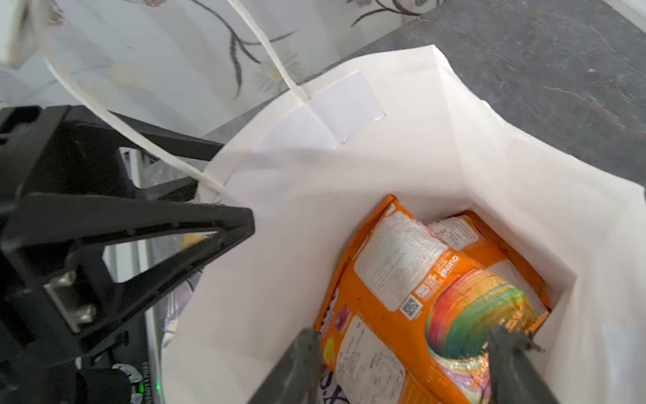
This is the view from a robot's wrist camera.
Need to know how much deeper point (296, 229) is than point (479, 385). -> 18.3 cm
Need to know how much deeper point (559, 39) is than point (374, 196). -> 12.5 cm
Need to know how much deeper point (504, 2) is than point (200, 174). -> 26.4 cm
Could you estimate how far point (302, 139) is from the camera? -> 21.7 cm
